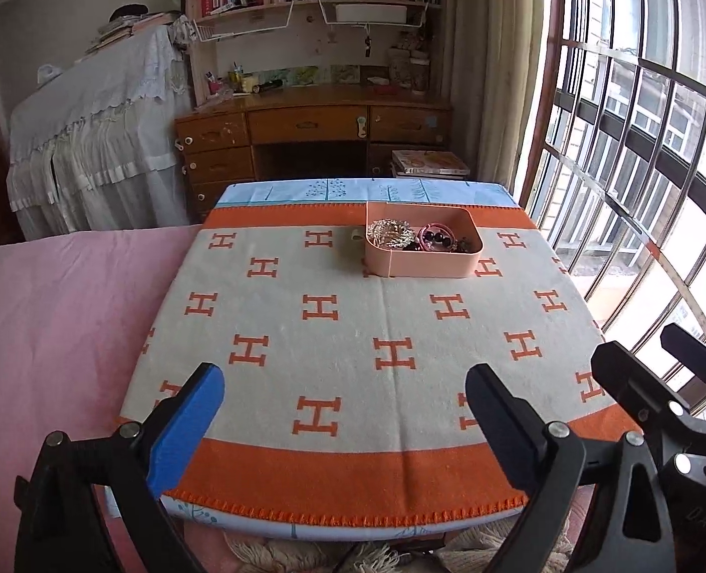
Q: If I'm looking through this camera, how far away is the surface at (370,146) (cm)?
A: 119.1 cm
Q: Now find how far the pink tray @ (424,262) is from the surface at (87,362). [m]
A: 0.676 m
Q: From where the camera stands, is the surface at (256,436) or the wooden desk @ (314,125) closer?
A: the surface at (256,436)
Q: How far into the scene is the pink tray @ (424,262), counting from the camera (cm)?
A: 42.9 cm
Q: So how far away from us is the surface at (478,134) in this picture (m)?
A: 0.956 m
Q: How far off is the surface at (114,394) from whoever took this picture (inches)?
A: 16.3 in
